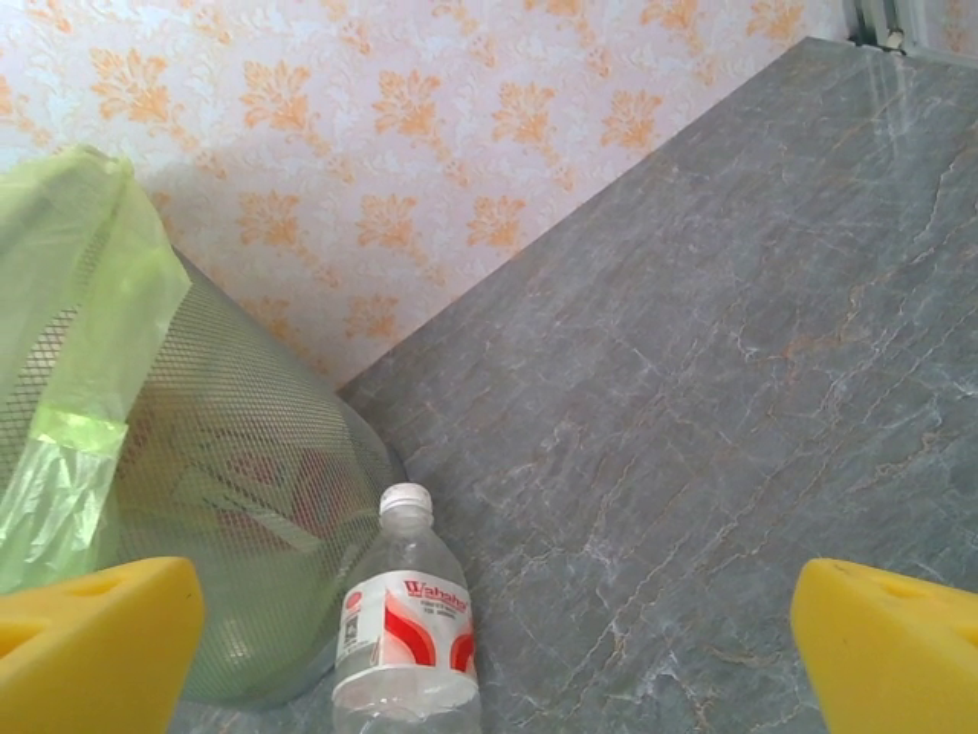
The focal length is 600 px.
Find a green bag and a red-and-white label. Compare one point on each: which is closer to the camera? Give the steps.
Green bag: pixel (93, 279), depth ≈ 24.2 cm
Red-and-white label: pixel (408, 615), depth ≈ 28.9 cm
Depths: 24.2 < 28.9
Answer: green bag
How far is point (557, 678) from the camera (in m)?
0.29
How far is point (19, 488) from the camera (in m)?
0.22
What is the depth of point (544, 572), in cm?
32.8
